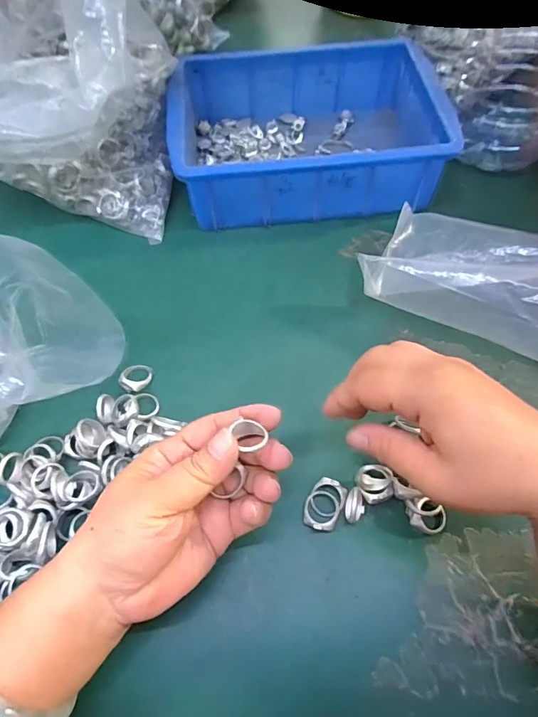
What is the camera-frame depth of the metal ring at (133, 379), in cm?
34.0
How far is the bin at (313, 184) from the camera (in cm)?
43.1
